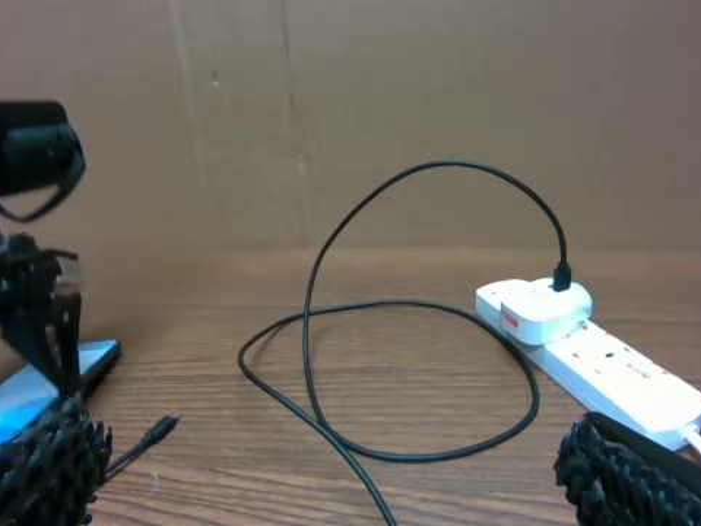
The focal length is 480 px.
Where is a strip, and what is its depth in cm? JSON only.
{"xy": [612, 371], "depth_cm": 34.9}
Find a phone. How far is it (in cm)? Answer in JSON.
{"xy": [15, 402], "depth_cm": 35.8}
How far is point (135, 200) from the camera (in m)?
0.68
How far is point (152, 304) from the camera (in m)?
0.55
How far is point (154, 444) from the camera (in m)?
0.35
